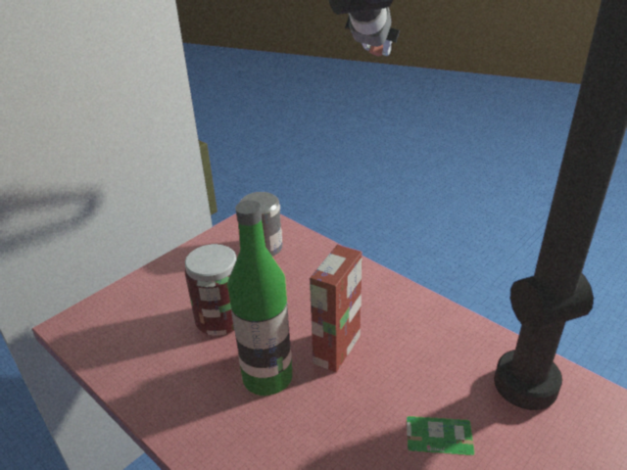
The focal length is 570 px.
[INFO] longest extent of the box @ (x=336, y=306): 7.5 in
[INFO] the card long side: 3.3 in
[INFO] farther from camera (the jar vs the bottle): the jar
